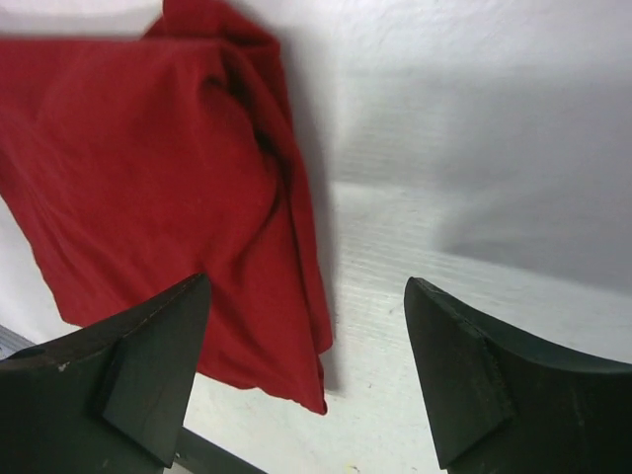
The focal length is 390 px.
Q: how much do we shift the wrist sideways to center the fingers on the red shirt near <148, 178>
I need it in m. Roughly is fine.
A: left: 0.08
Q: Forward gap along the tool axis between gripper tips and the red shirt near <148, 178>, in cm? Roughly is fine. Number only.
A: 6
